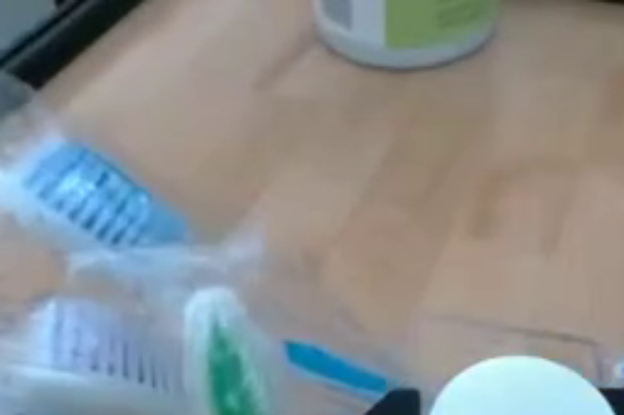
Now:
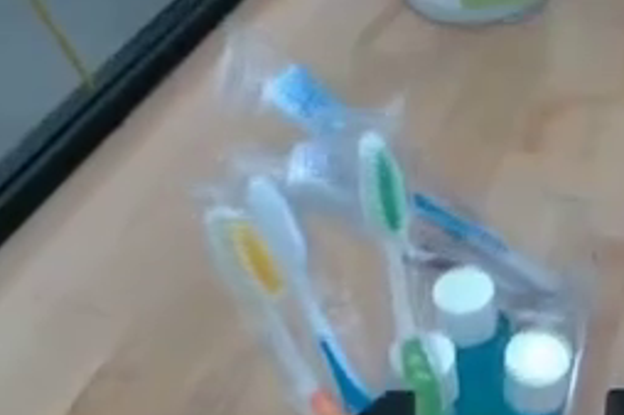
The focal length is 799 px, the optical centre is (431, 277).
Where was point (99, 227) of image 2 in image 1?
out of view
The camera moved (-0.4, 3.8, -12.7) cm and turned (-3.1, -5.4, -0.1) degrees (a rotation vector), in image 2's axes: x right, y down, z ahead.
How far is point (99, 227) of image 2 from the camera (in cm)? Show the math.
Same point in image 1: out of view, so can't triangulate
Estimated depth ≈ 46.4 cm
